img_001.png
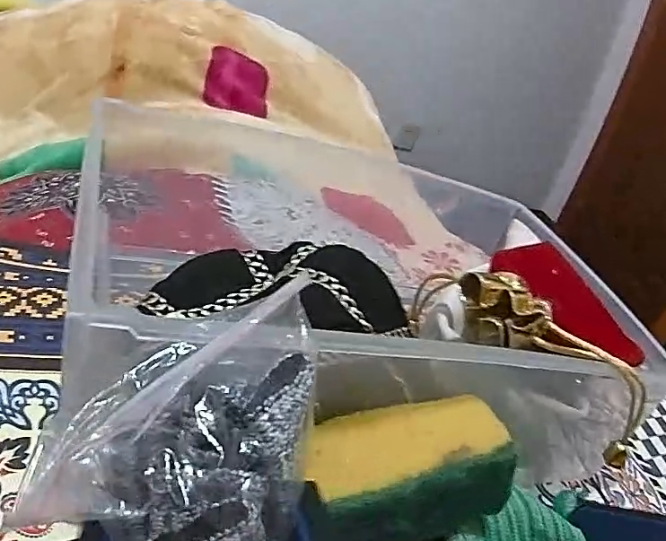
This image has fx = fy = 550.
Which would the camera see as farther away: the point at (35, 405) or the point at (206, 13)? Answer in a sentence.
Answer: The point at (206, 13), it's more distant.
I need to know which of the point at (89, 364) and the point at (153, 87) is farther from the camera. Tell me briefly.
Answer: Probably the point at (153, 87).
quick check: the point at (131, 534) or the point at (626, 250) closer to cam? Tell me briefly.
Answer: The point at (131, 534), by the look of it.
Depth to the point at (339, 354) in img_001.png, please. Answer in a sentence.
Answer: I'd estimate 12.9 centimetres.
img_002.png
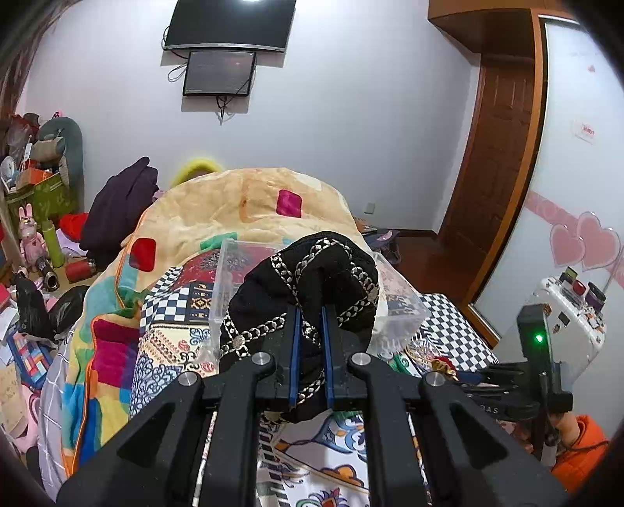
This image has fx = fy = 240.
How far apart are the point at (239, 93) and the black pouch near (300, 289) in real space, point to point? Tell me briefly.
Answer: Close to 139.0 centimetres.
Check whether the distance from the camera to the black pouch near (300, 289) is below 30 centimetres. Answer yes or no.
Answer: Yes
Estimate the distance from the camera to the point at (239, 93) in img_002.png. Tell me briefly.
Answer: 108.4 centimetres.
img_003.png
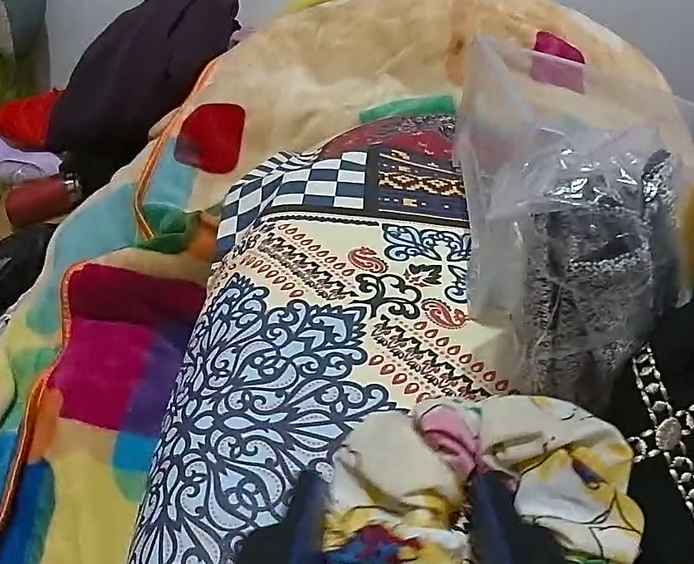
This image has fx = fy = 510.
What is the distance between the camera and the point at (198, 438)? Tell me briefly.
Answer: Roughly 13.8 centimetres.
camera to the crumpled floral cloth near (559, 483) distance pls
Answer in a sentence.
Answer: It's roughly 10.6 centimetres from the lens.
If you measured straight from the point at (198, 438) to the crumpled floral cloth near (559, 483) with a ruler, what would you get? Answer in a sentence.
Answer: They're about 9.9 centimetres apart.
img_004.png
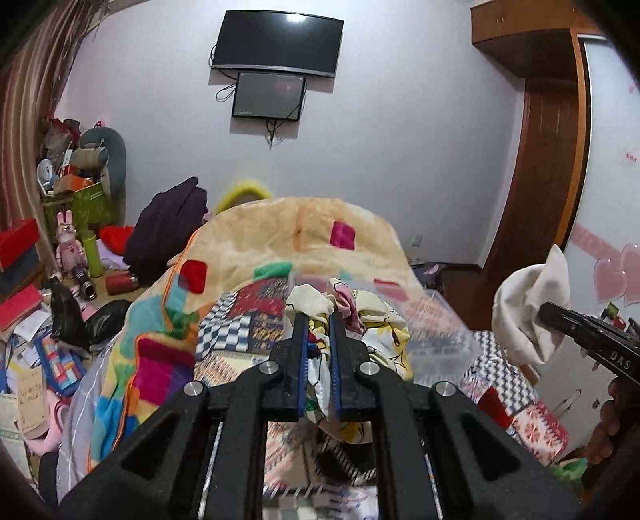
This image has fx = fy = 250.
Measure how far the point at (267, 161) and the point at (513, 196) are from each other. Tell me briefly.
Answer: Roughly 202.0 centimetres.
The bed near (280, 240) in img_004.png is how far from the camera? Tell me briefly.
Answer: Somewhere near 71.4 centimetres.
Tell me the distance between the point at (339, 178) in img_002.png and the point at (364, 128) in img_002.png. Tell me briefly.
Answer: ~40.5 centimetres
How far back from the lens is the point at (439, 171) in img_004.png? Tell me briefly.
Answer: Around 158.3 centimetres.
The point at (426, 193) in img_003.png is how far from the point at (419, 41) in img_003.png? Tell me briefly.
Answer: About 44.9 centimetres apart.
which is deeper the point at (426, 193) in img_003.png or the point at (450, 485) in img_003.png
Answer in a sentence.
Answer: The farther one is the point at (426, 193) in img_003.png.
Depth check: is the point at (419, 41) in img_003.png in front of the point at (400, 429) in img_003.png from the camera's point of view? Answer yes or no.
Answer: No
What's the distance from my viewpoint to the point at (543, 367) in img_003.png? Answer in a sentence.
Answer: I'd estimate 13.4 centimetres.
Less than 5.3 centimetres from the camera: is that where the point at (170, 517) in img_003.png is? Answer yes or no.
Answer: No
